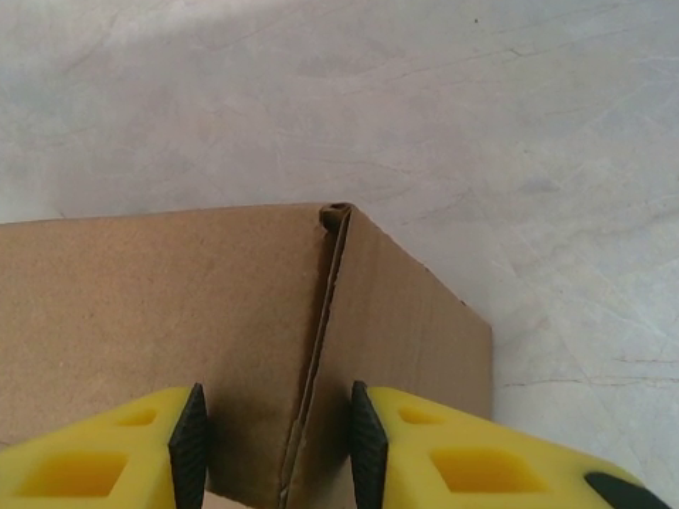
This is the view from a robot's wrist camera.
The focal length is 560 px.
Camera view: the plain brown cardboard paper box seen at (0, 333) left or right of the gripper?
left
